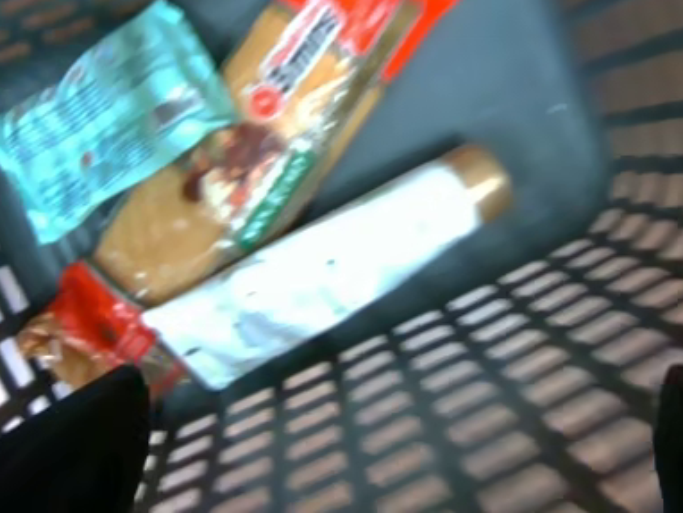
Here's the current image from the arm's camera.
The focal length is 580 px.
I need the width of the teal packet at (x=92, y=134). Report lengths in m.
Roughly 0.071 metres.
